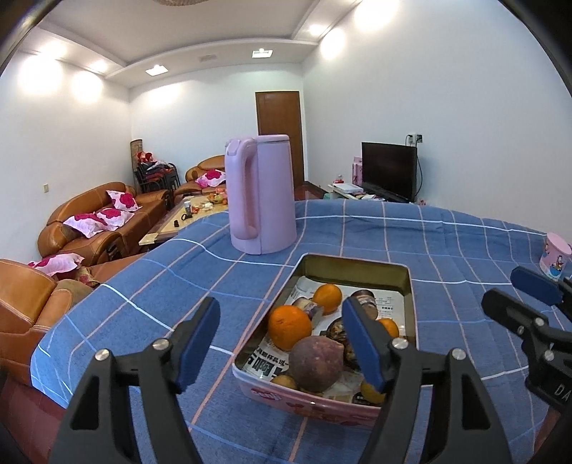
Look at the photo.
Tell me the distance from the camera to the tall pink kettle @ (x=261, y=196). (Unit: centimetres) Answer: Around 37 centimeters.
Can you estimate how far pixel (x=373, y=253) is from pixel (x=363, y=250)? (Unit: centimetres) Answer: Around 2 centimeters.
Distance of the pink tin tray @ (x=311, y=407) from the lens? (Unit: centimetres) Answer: Around 13 centimeters.
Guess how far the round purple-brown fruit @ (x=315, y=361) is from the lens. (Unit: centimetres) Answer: Around 15 centimeters.
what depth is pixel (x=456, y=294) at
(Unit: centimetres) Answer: Around 25 centimeters.
